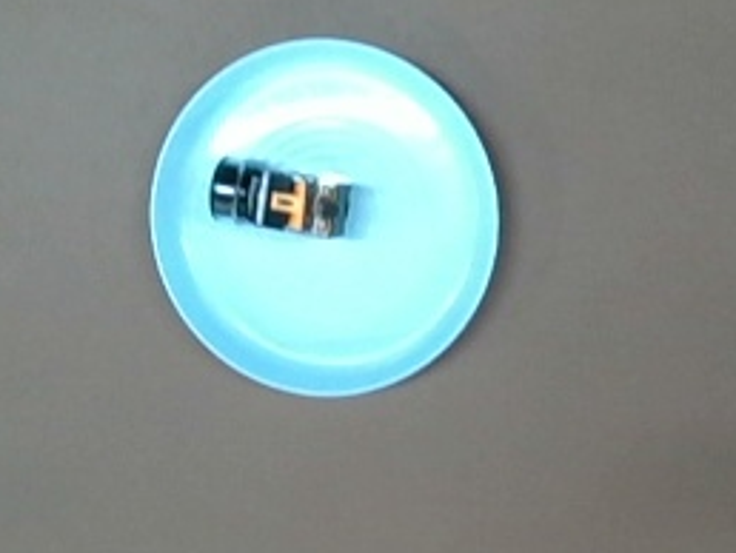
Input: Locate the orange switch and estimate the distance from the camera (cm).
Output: (286,198), 56.9 centimetres
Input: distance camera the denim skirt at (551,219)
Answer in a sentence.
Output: I can't spot any denim skirt.
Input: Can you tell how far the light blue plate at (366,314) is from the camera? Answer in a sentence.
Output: As far as I can tell, the light blue plate at (366,314) is 59.6 centimetres from the camera.
